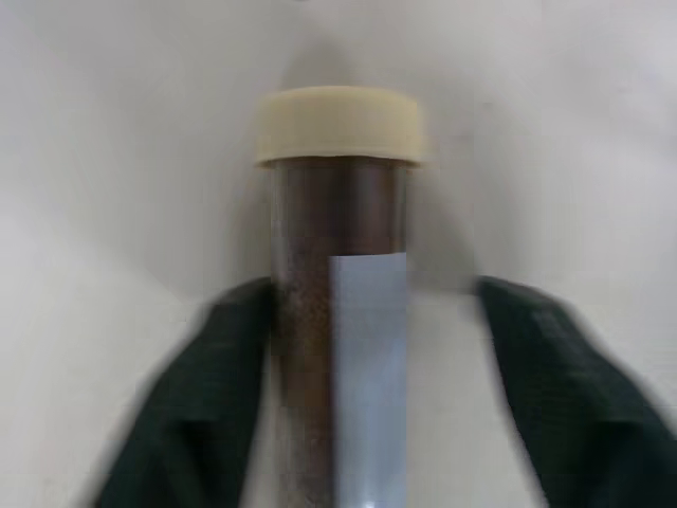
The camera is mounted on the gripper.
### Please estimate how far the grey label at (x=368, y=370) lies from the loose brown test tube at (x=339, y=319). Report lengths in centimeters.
around 1.3 cm

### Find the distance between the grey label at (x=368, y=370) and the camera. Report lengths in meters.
around 0.085 m

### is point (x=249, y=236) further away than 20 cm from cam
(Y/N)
N

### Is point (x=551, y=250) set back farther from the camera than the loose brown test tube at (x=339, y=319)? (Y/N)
Y

